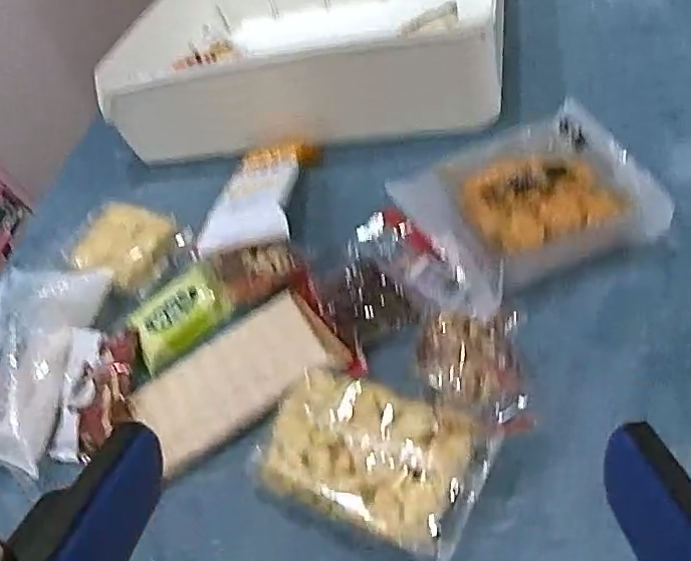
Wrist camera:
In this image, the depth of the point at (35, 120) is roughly 117.4 cm.
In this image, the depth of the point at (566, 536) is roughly 22.2 cm.
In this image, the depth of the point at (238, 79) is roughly 38.8 cm.
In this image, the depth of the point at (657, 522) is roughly 7.7 cm.
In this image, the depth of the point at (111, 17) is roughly 137.9 cm.
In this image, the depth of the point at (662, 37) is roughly 40.2 cm.
